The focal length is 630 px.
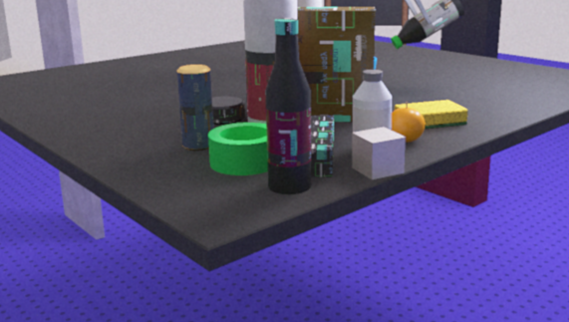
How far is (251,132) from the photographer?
1003 millimetres

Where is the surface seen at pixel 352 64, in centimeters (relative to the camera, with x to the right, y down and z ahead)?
(12.3, -17.6, 113.7)

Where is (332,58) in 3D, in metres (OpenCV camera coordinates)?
(0.087, -0.187, 1.137)

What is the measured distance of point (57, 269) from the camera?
220.0cm

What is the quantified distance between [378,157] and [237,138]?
0.237 meters

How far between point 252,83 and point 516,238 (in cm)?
162.1

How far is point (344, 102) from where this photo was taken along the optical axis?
3.814ft

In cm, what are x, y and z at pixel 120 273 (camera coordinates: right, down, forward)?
(-55.2, 37.7, 216.2)

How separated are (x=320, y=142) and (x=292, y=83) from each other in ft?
0.485

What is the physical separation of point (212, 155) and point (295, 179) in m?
0.158

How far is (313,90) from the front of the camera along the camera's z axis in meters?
1.161

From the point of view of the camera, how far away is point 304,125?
2.735 ft

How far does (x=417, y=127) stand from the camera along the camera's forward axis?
3.363 ft

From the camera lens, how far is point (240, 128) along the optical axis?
1.001 m

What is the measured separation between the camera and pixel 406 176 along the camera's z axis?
0.926 metres

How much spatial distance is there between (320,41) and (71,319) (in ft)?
4.118

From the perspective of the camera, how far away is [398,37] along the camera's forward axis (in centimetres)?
139.7
